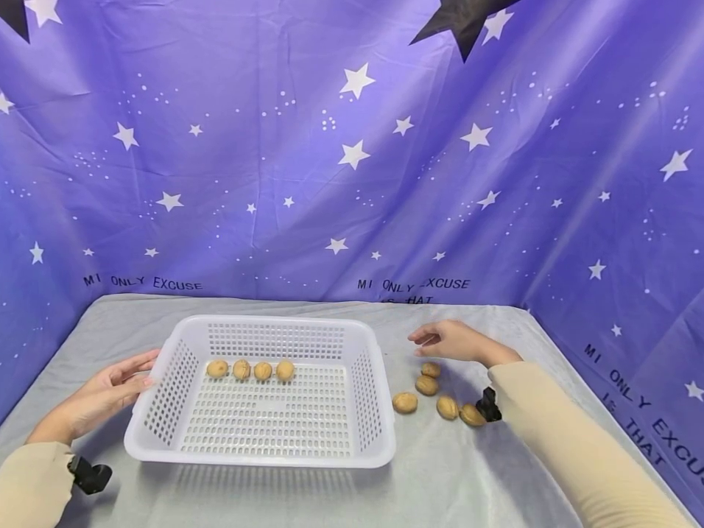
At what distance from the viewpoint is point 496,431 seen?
58.5cm

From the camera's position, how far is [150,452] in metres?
0.42

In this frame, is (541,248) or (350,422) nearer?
(350,422)

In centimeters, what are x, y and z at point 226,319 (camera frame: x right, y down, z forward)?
(-22.9, 11.3, 60.2)

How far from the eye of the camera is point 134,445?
1.319 feet

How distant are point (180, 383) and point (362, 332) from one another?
322 mm

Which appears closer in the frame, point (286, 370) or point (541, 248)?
point (286, 370)

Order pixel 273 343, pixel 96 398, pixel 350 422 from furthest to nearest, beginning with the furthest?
pixel 273 343
pixel 350 422
pixel 96 398

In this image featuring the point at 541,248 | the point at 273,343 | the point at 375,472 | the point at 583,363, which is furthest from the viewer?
the point at 541,248

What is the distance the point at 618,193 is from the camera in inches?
26.35

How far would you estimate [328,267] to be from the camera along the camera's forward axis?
738 millimetres

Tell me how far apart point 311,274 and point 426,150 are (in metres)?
0.35

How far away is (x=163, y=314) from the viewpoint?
70.8 centimetres

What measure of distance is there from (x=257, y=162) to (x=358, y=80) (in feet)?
0.72

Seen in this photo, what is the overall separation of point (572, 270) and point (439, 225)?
0.28 meters

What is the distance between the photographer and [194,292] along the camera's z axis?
0.74m

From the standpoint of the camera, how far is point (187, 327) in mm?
571

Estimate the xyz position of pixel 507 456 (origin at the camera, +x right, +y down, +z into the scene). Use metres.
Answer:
(0.234, 0.325, 0.557)

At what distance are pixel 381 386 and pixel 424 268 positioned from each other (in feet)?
1.09

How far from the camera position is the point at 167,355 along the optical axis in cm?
51.2

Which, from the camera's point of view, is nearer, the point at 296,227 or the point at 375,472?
the point at 375,472

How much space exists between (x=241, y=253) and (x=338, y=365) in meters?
0.31

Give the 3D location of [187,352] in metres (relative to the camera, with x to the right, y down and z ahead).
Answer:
(-0.287, 0.171, 0.568)
